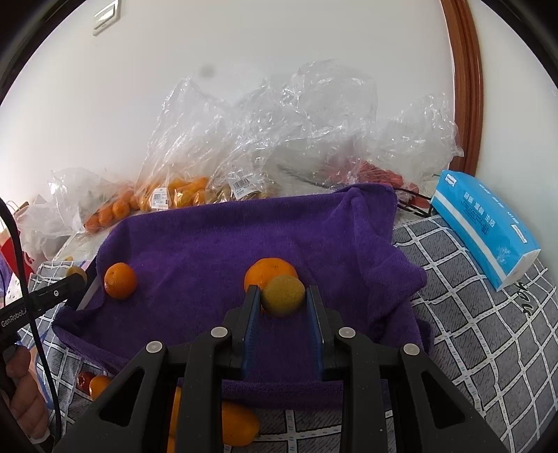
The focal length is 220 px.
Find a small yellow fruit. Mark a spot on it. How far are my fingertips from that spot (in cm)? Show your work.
Where the fingertips would meet: at (285, 296), depth ≈ 12.9 cm
Small yellow fruit: at (283, 294), depth ≈ 11.1 cm
Ahead = object depth − fingertip depth = 11.1 − 12.9 = -1.8 cm
Right of the fingertips ≈ -0.1 cm
Down from the fingertips ≈ -0.6 cm
Total distance = √(ahead² + right² + down²) = √((-1.8)² + (-0.1)² + (-0.6)²) = 1.9 cm
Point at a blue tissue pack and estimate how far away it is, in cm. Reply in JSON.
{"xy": [458, 203], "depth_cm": 19.0}
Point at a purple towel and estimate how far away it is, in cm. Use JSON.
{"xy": [190, 258], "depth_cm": 22.7}
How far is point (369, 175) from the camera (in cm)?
28.4
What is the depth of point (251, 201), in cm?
25.4
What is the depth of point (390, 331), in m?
0.123
